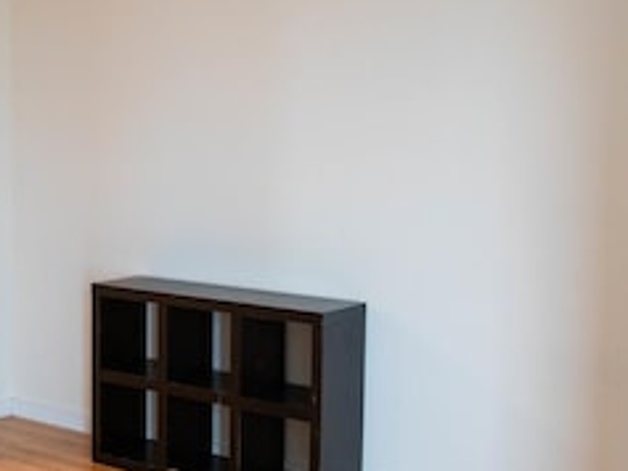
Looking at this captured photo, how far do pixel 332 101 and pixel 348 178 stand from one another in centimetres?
33

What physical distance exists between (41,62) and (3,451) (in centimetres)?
197

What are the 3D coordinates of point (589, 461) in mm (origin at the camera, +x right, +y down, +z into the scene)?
(989, 827, 4399)

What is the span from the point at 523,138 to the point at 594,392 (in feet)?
3.18

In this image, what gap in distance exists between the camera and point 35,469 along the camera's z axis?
16.5 feet

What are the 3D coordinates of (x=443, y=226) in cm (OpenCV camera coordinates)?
(50, -4, 462)

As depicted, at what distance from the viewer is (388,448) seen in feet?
15.8

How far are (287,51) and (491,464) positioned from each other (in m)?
1.89

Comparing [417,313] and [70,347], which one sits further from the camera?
[70,347]

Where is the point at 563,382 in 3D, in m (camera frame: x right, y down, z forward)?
(0.90, 0.54, 4.42)

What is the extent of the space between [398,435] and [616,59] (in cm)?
171

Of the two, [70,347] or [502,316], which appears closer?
[502,316]

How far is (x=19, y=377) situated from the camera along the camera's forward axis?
233 inches

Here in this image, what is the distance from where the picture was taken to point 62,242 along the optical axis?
5.69 metres

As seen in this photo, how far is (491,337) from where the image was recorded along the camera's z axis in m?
4.55

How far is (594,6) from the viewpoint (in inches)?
168

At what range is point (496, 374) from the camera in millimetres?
4555

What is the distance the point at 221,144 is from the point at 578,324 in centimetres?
175

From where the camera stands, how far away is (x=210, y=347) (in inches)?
203

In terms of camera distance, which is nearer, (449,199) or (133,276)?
(449,199)

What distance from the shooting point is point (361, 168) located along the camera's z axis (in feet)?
15.7
